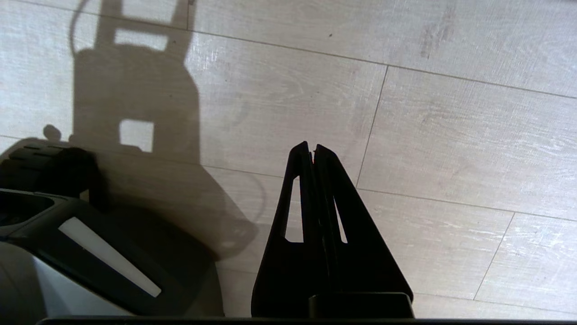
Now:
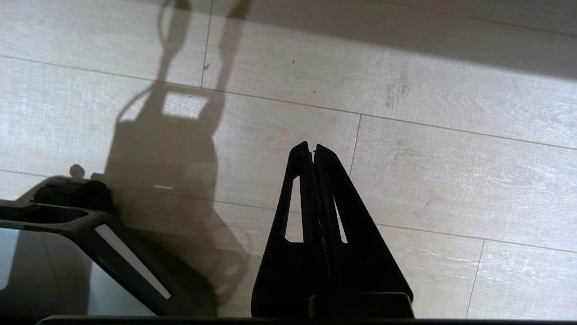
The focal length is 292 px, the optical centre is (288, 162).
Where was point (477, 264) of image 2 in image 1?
[501, 237]
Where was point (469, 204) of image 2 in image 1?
[504, 174]
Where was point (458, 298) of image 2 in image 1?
[474, 269]
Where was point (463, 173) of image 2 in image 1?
[504, 139]
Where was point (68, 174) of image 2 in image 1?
[43, 136]
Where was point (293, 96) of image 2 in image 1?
[304, 41]
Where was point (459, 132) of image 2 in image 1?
[509, 89]
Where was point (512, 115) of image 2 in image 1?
out of view
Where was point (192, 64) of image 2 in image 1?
out of view
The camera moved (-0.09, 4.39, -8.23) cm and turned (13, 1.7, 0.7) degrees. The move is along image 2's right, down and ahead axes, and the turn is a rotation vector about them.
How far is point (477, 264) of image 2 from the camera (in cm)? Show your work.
Match in image 1: (501, 237)
Lens distortion: small
Corrected for the turn = (501, 237) rotated by (-13, -1.7, -0.7) degrees = (507, 308)
Parallax in y = 308 − 264 = 44 px
Pixels from centre = 308 − 162 = 146 px
Depth = (focal length × move down − pixels from centre × move ahead) ÷ parallax = (292 × 4.39 − 146 × (-8.23)) ÷ 44 = (1281.88 − (-1201.58)) ÷ 44 = 2483.46 ÷ 44 = 56.4 cm
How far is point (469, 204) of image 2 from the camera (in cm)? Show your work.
Match in image 1: (504, 174)
Lens distortion: small
Corrected for the turn = (504, 174) rotated by (-13, -1.7, -0.7) degrees = (499, 238)
Parallax in y = 238 − 204 = 34 px
Pixels from centre = 238 − 162 = 76 px
Depth = (focal length × move down − pixels from centre × move ahead) ÷ parallax = (292 × 4.39 − 76 × (-8.23)) ÷ 34 = (1281.88 − (-625.48)) ÷ 34 = 1907.36 ÷ 34 = 56.1 cm
